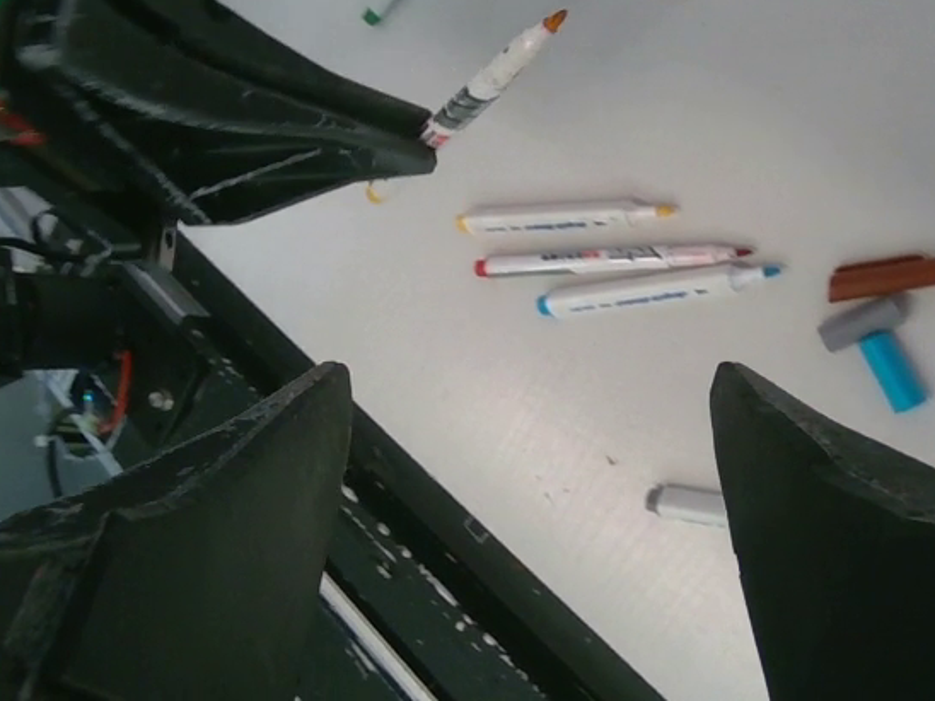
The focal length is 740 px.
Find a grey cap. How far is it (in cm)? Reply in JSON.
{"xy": [877, 316], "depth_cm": 28.1}
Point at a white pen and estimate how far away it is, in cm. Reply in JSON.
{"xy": [621, 258], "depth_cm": 33.2}
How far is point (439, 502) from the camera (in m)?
0.380
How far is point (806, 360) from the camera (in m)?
0.299
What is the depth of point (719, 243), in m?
0.319
